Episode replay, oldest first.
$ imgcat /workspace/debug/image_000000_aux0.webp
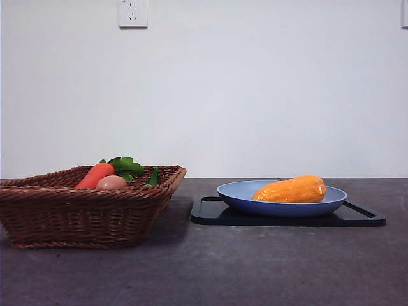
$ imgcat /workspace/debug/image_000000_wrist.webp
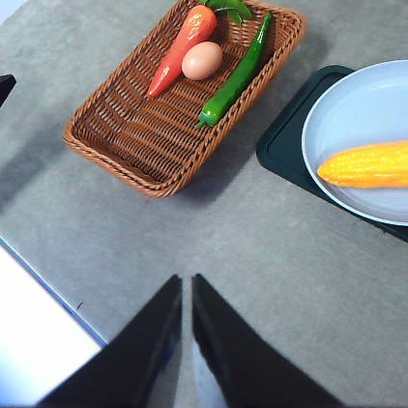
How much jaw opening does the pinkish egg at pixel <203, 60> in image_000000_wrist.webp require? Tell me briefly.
Around 5.0 cm across.

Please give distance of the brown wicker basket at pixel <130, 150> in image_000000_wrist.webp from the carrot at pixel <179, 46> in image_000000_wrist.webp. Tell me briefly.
Close to 15.0 cm.

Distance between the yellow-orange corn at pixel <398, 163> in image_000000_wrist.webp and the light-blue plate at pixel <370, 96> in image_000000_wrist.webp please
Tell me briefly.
approx 11.4 cm

